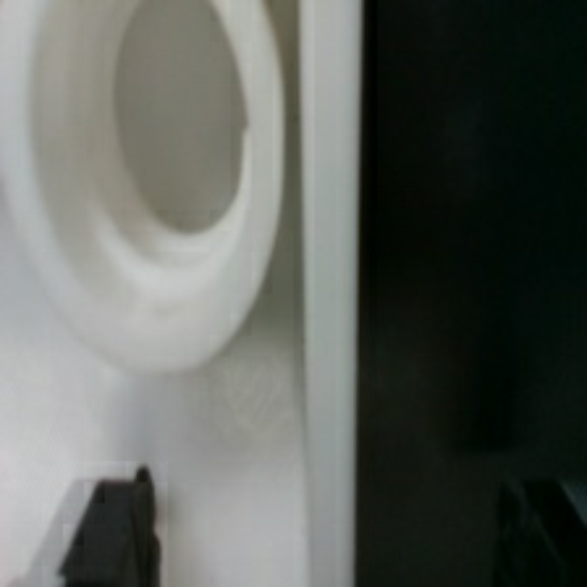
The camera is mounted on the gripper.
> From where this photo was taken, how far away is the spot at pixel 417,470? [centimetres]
The camera is separated from the spot at pixel 417,470 by 9.3 cm.
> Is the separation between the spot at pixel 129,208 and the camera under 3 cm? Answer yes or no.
no
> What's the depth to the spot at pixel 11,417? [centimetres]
The z-distance from the camera to the spot at pixel 11,417 is 8.6 cm.
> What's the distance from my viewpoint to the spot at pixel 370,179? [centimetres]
The distance from the camera to the spot at pixel 370,179 is 8.0 cm.
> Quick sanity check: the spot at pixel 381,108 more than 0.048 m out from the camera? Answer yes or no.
yes
